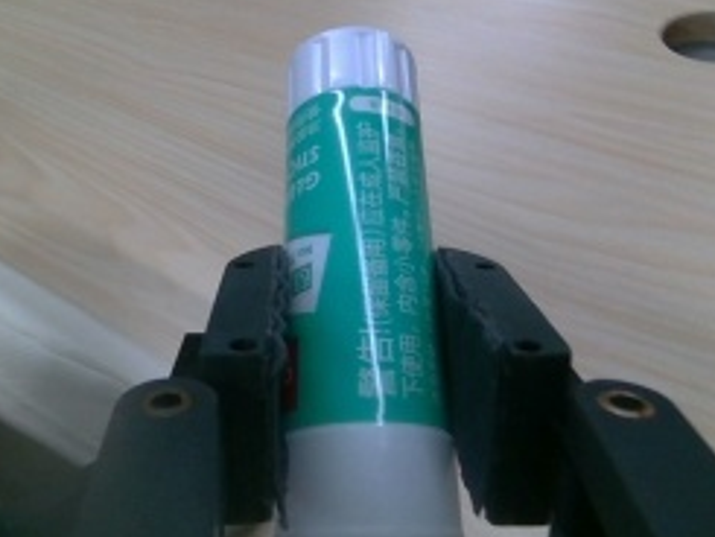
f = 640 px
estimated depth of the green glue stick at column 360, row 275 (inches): 3.7
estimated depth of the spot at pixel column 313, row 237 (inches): 3.9
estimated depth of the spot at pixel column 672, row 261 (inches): 10.1
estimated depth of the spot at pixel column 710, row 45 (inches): 13.8
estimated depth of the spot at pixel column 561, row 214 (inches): 11.0
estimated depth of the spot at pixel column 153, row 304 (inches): 10.7
